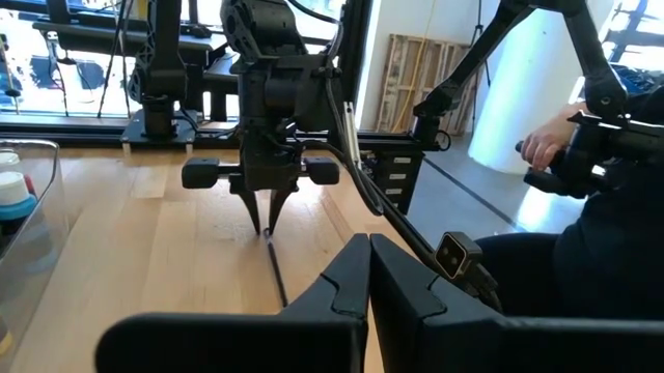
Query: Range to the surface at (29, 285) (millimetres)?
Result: 307 millimetres, roughly.
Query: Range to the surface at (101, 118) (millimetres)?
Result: 696 millimetres, roughly.
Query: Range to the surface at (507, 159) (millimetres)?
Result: 3435 millimetres, roughly.
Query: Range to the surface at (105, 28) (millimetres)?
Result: 954 millimetres, roughly.
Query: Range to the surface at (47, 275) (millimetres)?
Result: 335 millimetres, roughly.
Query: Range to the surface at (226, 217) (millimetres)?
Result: 475 millimetres, roughly.
